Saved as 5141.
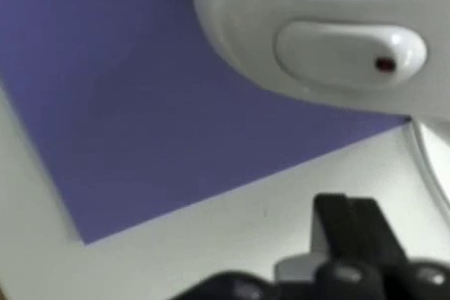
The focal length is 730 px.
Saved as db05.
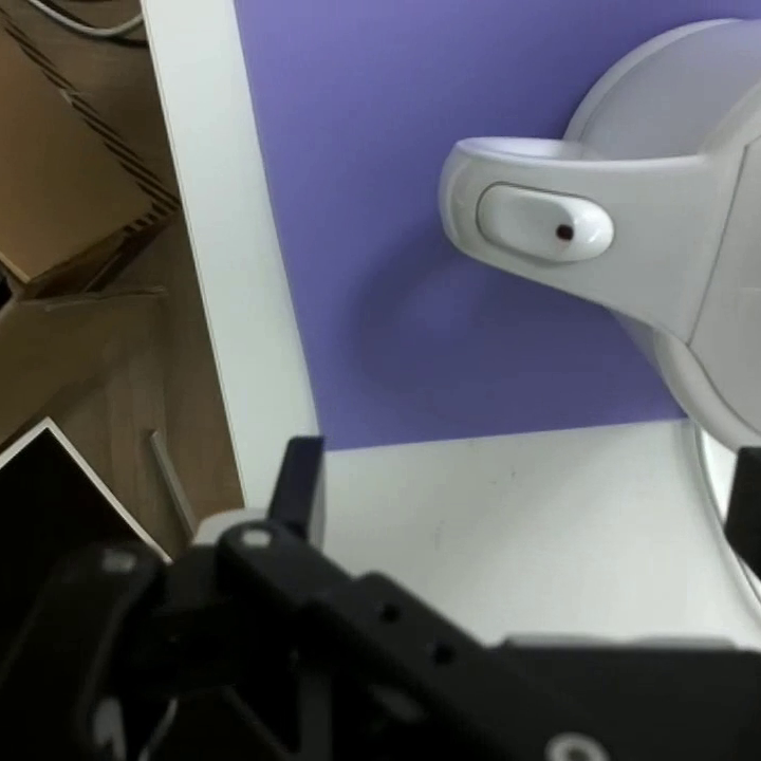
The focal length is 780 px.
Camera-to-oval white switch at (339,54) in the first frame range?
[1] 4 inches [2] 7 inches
2
